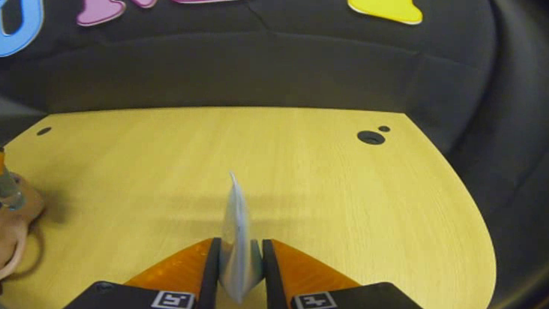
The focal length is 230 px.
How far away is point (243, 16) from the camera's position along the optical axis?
34.5 cm

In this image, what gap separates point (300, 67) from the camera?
1.464 ft

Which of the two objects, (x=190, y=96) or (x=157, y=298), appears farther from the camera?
(x=190, y=96)

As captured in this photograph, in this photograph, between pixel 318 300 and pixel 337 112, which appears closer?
pixel 318 300

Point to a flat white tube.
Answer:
(235, 231)

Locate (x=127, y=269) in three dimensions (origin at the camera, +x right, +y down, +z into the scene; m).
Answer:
(-0.148, 0.136, 0.167)

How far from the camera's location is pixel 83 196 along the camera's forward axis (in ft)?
0.792

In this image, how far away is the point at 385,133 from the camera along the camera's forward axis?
0.421m

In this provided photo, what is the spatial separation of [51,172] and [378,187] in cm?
58.2

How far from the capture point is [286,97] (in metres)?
0.509

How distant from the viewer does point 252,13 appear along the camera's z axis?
13.40 inches

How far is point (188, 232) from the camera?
220 millimetres

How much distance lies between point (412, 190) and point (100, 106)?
75.0cm

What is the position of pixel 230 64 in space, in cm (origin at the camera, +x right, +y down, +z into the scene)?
(-8.4, -21.5, 43.2)

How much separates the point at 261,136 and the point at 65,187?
1.185 ft

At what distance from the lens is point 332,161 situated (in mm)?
334

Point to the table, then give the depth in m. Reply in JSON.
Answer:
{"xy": [328, 193], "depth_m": 0.278}

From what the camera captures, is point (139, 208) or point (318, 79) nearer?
point (139, 208)

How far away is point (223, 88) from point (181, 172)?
26.7 cm
